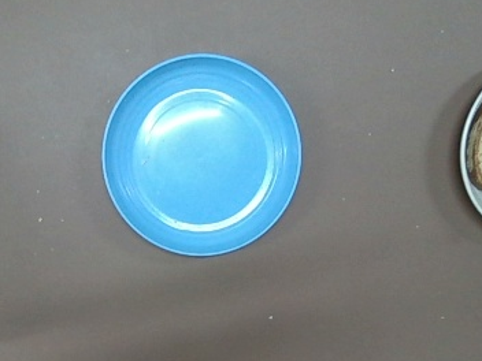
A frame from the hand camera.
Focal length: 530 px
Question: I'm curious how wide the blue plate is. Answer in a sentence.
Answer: That'd be about 198 mm.

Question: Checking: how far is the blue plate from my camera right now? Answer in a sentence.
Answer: The camera is 542 mm from the blue plate.

